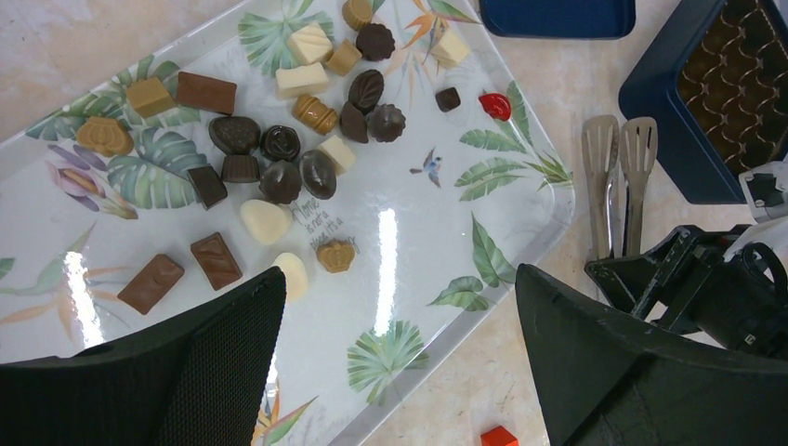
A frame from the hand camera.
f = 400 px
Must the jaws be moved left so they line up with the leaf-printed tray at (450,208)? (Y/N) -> N
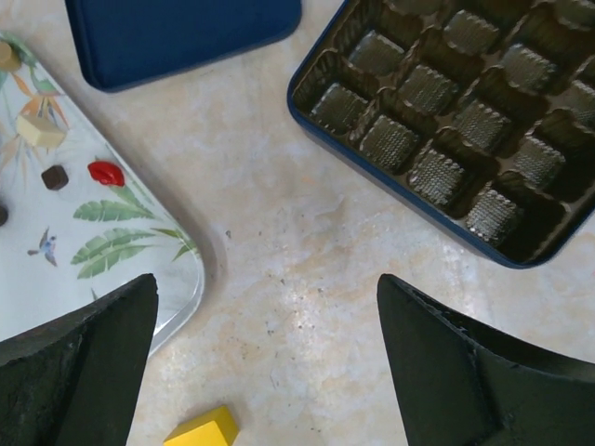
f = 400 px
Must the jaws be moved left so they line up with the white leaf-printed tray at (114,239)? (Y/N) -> Y
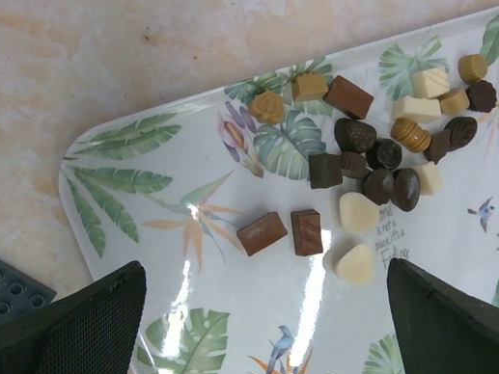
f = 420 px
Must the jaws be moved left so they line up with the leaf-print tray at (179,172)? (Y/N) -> Y
